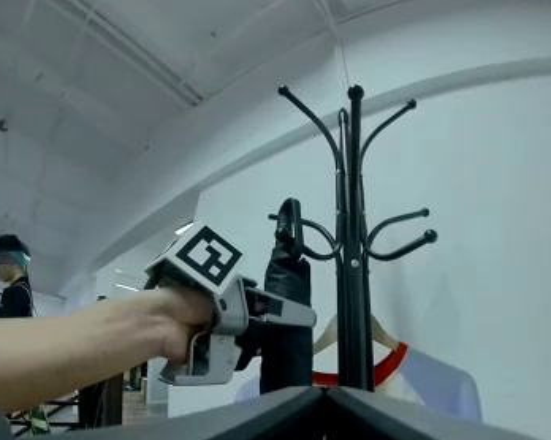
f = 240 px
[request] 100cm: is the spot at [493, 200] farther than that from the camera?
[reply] no
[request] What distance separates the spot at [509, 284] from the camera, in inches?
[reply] 16.0in
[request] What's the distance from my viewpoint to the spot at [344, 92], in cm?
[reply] 112.9cm
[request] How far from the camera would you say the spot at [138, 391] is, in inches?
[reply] 151.1in
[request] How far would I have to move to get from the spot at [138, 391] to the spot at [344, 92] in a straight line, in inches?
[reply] 225.2in
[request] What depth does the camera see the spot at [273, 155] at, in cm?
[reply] 131.8cm
